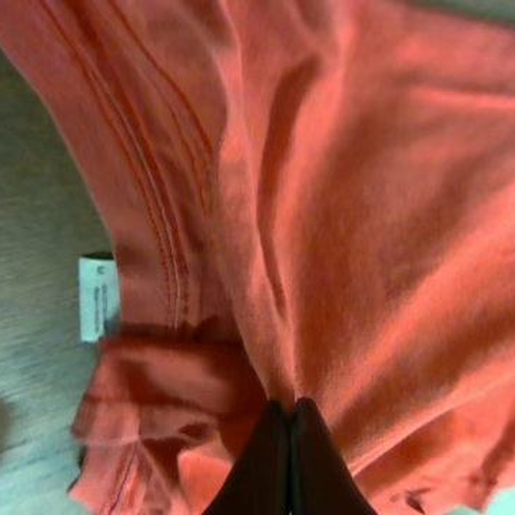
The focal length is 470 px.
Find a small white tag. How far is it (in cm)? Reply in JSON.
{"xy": [97, 276], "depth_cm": 15.9}
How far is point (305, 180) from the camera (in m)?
0.160
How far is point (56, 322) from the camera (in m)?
0.163
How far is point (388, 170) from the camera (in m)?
0.167
